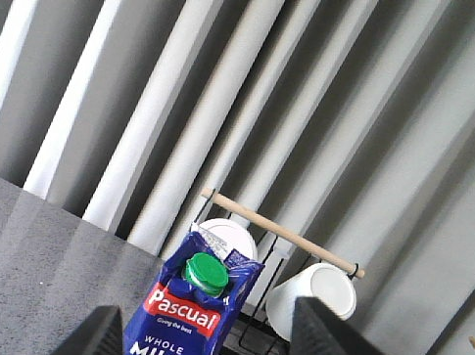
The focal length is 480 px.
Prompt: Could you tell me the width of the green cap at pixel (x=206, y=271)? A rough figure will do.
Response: Around 3 cm

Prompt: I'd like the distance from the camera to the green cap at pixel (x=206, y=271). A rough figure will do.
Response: Around 33 cm

